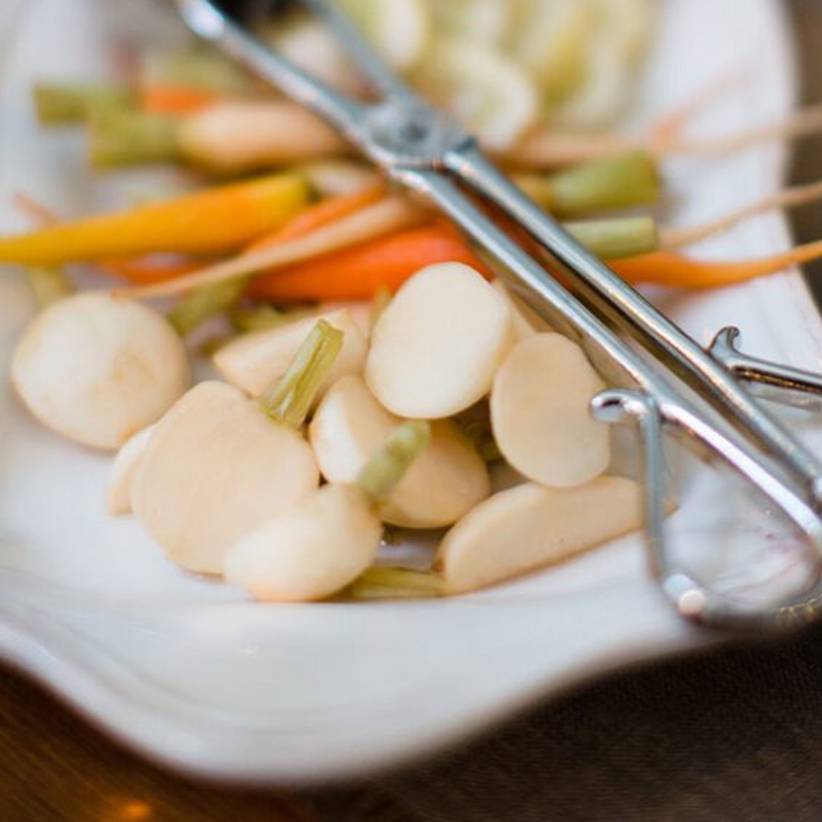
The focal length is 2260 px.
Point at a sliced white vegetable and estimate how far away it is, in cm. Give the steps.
Pixel: (534, 530)
Endpoints: (437, 563), (639, 495)
Apparent span = √((639 − 437)² + (563 − 495)²) = 213 px
Actual span ≈ 4.0 cm
Distance from the camera = focal length × actual span / apparent span = 2260 × 4.0 / 213 = 42.4 cm
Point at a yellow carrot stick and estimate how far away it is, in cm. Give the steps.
Pixel: (293, 249)
Endpoints: (122, 296), (418, 211)
Apparent span = √((418 − 122)² + (296 − 211)²) = 308 px
Actual span ≈ 6.5 cm
Distance from the camera = focal length × actual span / apparent span = 2260 × 6.5 / 308 = 47.7 cm
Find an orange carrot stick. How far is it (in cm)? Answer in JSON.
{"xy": [736, 266], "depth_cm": 47.3}
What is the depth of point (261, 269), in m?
0.479
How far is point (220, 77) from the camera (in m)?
0.549
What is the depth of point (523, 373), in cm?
42.8
